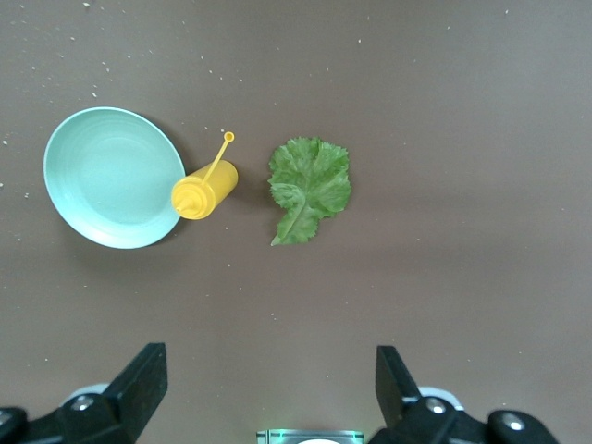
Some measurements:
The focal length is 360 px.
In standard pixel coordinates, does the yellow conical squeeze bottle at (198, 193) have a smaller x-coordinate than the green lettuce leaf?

yes

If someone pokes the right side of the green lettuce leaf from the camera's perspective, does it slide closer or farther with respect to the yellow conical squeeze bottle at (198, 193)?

closer

